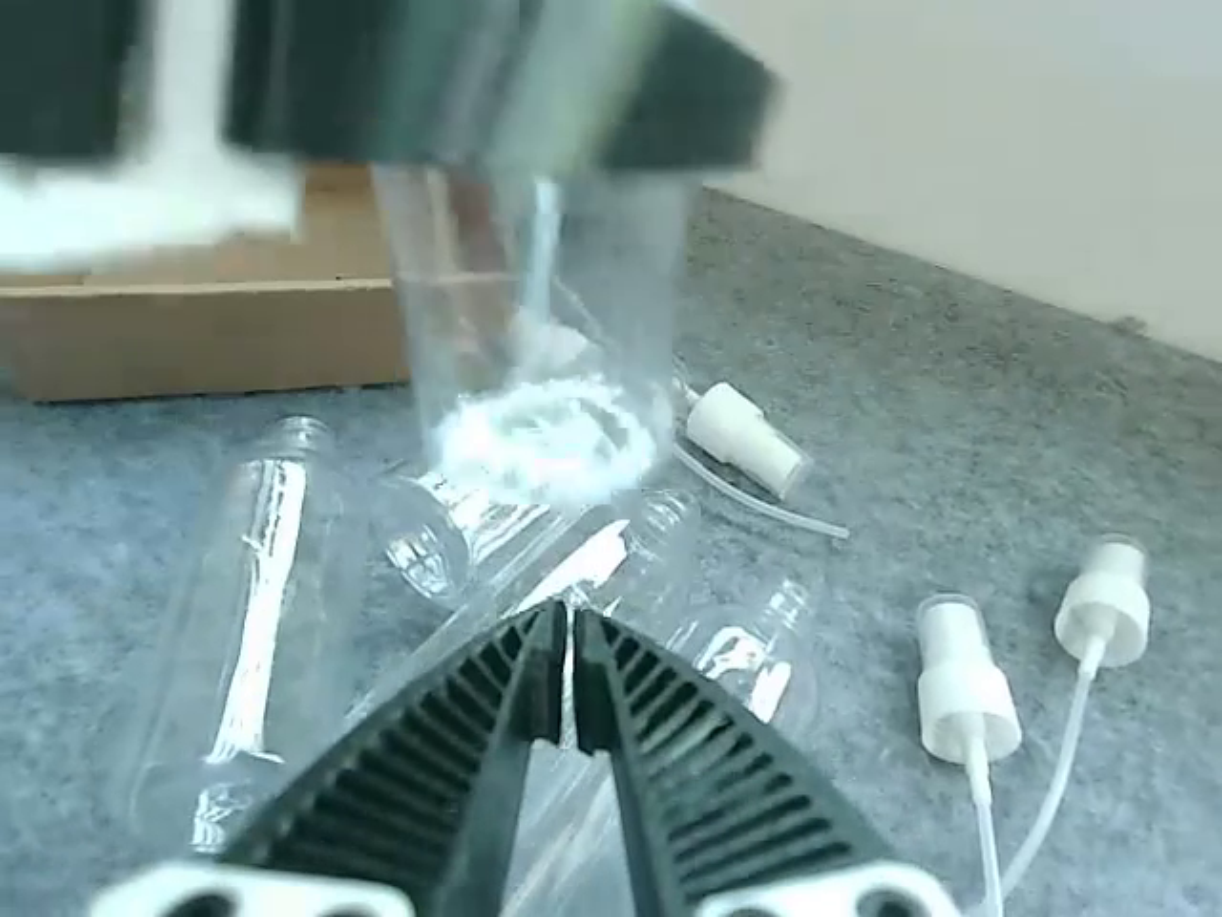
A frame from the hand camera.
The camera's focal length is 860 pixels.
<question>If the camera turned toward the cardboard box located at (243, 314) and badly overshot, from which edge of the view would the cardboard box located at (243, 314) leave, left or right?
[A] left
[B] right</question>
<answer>[B]</answer>
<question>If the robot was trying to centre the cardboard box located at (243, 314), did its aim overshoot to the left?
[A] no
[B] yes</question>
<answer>[A]</answer>
